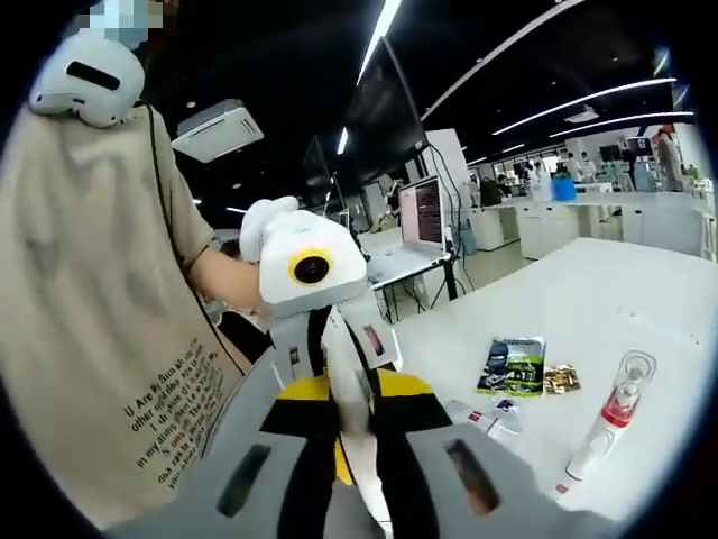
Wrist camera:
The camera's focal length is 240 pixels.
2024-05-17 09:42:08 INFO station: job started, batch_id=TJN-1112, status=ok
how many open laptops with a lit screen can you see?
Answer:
just one
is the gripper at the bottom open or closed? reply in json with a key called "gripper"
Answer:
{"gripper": "closed"}
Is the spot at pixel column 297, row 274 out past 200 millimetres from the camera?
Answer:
no
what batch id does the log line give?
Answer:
the batch id is TJN-1112.
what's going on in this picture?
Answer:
a person in a beige t-shirt stands beside a white table with some small items on it, in a busy lab or office, seen past a gripper.
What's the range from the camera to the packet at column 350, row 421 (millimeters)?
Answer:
~86 millimetres
